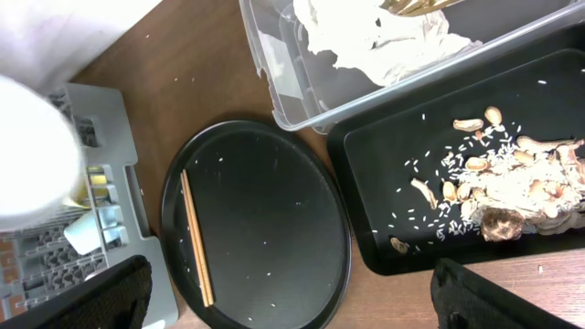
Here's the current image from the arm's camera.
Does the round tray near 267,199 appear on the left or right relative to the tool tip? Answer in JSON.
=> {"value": "left"}
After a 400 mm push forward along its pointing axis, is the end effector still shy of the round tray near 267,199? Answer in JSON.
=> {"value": false}
